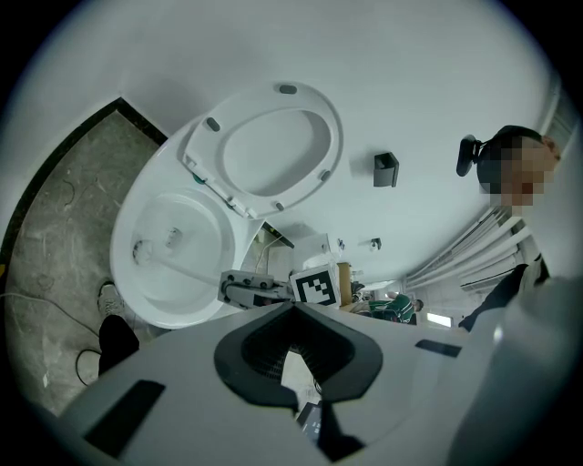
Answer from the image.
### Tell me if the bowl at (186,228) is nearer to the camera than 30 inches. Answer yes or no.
yes

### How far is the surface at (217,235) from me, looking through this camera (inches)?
around 19 inches

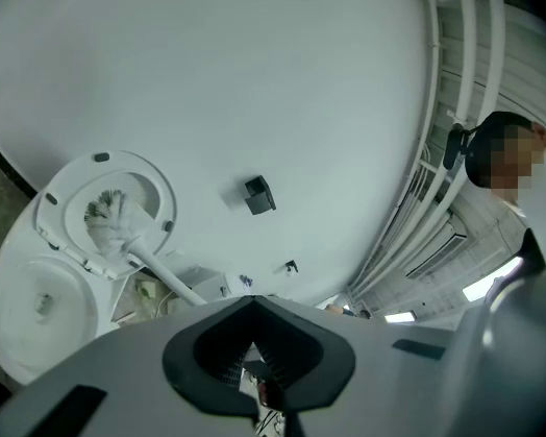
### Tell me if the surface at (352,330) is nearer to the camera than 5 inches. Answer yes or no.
yes

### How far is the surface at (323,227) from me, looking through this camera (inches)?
around 56 inches

